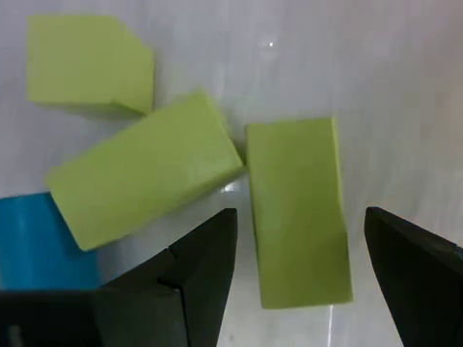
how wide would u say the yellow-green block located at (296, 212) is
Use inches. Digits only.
1.2

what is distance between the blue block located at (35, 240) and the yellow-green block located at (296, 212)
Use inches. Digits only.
3.5

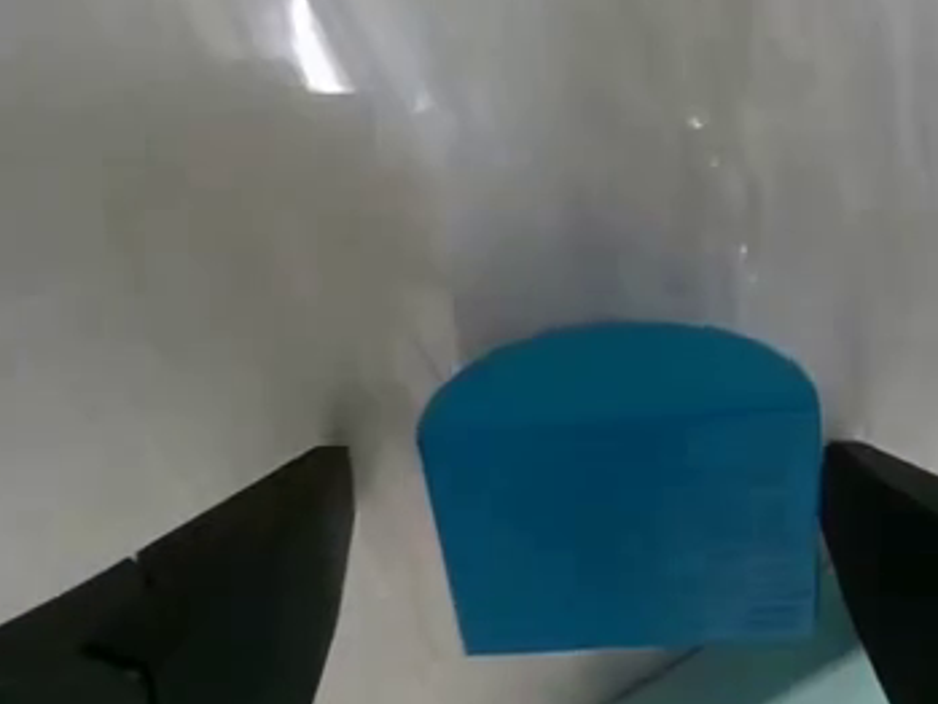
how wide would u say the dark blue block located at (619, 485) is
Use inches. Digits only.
1.6

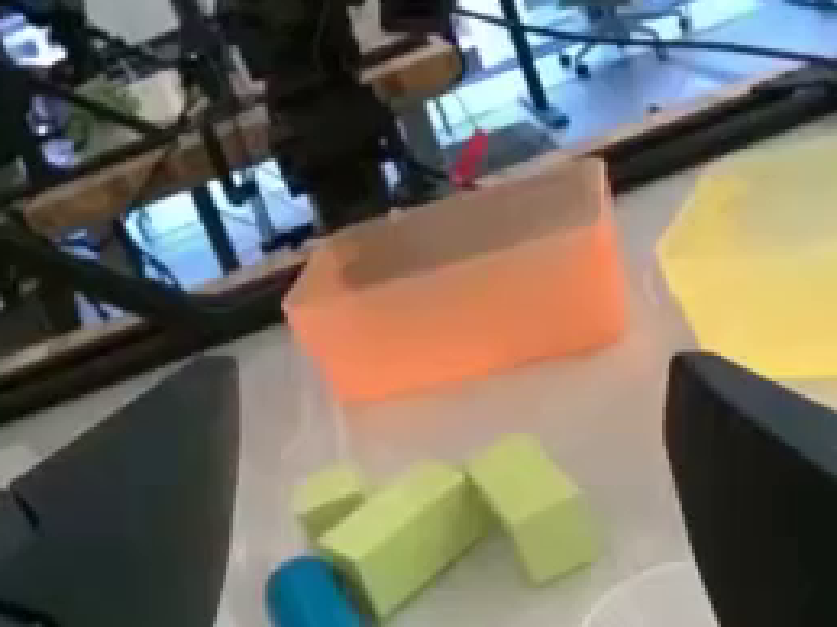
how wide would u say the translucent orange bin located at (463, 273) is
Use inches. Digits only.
7.2

